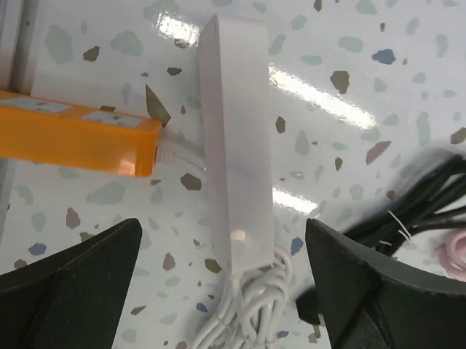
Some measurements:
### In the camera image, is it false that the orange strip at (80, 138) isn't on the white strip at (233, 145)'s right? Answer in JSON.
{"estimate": "no"}

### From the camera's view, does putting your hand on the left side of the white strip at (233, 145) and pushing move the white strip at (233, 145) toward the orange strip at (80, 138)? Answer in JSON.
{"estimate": "no"}

